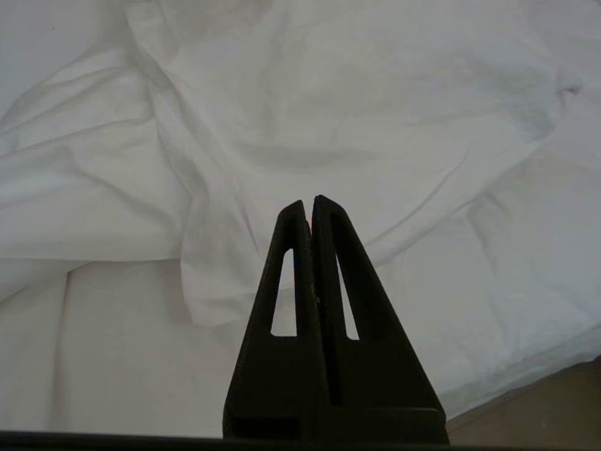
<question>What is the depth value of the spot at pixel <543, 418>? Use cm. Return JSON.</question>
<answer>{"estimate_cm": 86.8}</answer>
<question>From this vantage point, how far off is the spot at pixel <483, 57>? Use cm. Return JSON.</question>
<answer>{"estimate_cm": 34.0}</answer>
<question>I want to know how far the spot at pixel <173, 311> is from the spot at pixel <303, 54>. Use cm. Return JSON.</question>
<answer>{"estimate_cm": 18.4}</answer>
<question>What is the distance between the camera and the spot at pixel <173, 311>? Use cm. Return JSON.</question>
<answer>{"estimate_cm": 21.6}</answer>
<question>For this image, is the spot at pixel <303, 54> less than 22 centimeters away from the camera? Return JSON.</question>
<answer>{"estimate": false}</answer>
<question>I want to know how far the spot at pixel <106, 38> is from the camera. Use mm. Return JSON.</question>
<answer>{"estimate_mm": 380}</answer>
